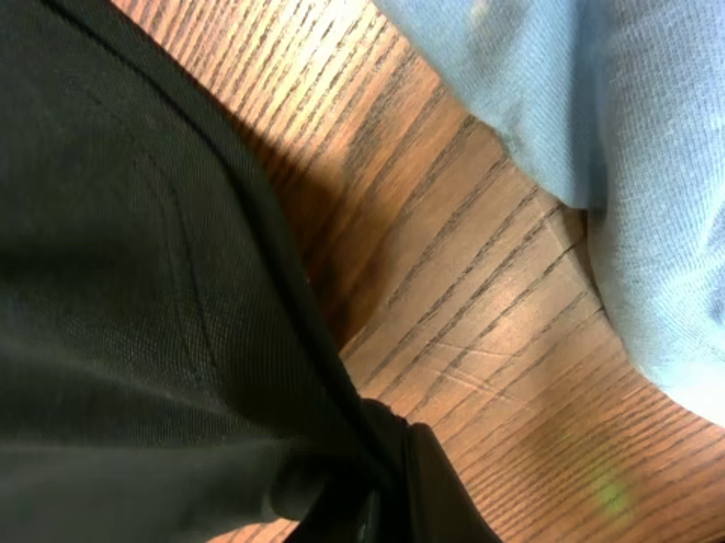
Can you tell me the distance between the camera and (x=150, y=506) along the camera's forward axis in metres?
0.21

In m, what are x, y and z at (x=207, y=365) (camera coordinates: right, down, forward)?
(-0.047, 0.029, 0.151)

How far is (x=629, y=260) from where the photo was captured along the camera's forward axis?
96mm

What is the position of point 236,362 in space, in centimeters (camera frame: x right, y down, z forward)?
(-3.7, 2.7, 14.9)

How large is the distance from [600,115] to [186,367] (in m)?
0.13

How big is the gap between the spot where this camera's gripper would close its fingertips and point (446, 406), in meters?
0.07

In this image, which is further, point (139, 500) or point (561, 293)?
point (139, 500)

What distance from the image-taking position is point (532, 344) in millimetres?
147

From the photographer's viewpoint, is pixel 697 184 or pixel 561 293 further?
pixel 561 293

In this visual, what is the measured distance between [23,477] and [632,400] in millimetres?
242

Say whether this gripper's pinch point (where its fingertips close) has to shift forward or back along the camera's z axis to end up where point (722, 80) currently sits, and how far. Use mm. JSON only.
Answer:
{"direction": "back", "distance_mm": 23}

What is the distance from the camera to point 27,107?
13.1 centimetres

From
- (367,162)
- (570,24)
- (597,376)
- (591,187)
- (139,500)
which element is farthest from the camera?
(139,500)

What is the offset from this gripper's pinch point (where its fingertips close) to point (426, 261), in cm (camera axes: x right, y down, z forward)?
(1.2, -3.7, 4.3)

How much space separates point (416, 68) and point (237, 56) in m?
0.04

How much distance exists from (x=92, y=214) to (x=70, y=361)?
2.14 inches

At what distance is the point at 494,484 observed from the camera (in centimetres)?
18.1

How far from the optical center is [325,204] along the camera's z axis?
134 mm

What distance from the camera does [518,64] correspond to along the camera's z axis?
0.282ft

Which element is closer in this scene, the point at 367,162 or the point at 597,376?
the point at 367,162

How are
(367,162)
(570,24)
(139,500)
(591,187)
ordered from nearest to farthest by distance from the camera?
(570,24) < (591,187) < (367,162) < (139,500)

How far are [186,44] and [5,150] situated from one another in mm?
62

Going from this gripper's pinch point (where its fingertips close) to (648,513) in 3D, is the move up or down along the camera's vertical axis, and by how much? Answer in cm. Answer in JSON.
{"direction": "down", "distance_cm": 5.7}

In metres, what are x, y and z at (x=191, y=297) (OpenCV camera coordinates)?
(-0.050, 0.008, 0.148)

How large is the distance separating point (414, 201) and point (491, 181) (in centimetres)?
2.1

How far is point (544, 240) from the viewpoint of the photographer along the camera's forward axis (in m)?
0.13

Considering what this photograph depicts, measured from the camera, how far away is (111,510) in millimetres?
220
